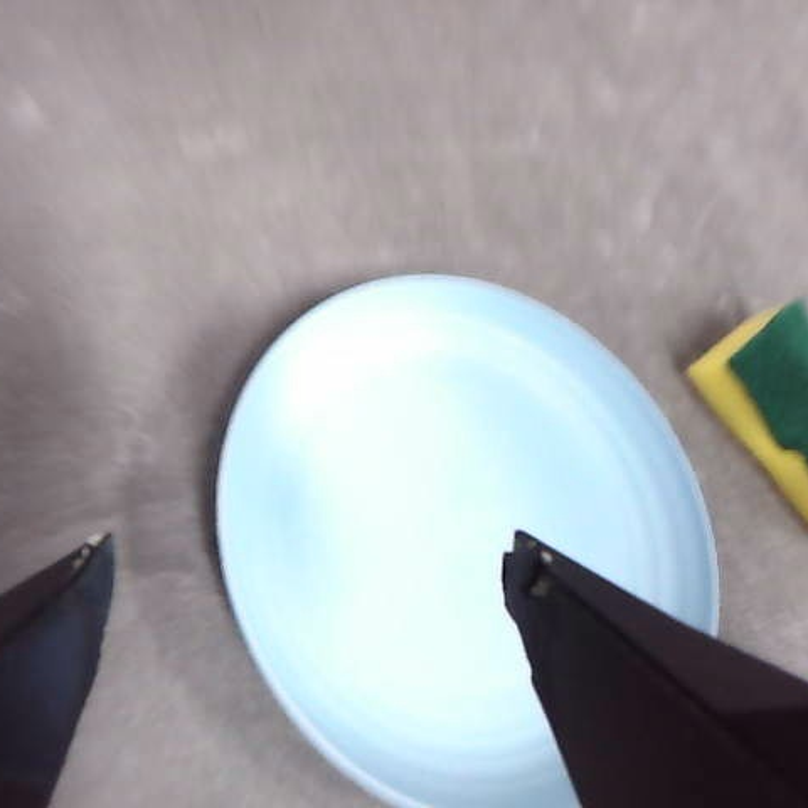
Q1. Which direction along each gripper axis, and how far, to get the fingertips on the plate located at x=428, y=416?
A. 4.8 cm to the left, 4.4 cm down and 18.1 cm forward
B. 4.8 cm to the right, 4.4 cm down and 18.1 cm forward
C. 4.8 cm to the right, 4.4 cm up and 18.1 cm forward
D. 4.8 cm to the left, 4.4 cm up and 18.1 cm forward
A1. B

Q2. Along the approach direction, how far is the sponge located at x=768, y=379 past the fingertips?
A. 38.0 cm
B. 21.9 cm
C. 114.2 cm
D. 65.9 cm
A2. B

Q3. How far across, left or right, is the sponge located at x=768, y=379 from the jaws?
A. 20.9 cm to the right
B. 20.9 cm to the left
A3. A

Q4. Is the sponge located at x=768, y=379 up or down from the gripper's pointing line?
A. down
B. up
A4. A

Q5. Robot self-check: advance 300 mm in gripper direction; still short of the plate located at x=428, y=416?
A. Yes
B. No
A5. B

